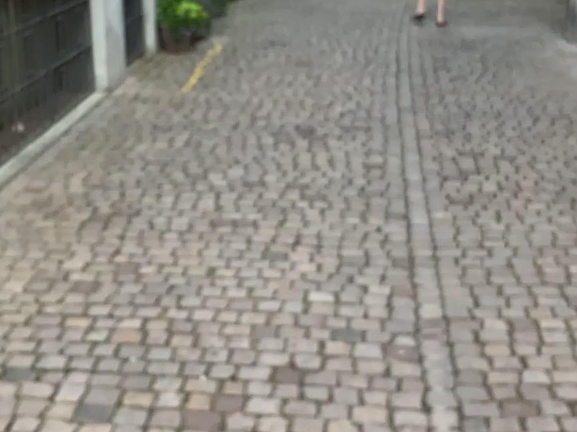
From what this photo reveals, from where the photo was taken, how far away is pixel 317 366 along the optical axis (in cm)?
342

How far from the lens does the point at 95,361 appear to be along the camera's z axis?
3425mm

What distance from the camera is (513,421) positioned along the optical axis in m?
3.09

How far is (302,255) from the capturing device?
14.3 feet

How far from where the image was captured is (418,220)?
478 centimetres

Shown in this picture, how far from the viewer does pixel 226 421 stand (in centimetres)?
307

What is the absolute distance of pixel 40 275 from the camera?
13.5ft

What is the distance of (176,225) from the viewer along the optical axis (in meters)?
4.70
